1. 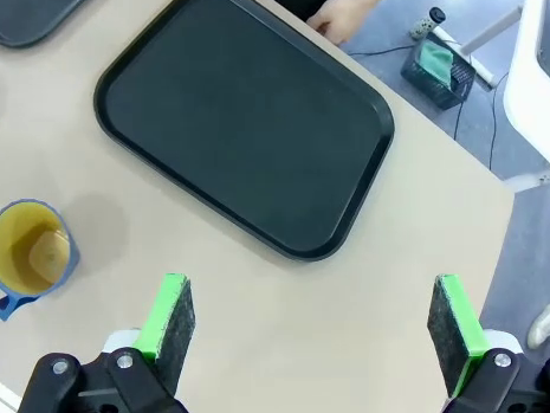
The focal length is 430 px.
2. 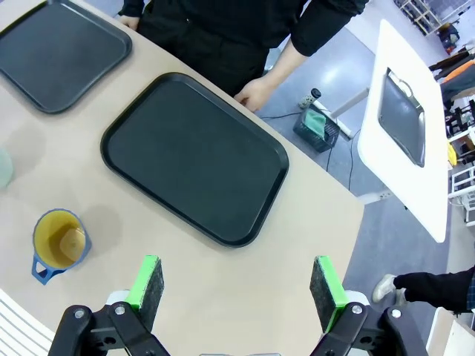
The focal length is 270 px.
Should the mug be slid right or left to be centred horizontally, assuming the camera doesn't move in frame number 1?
right
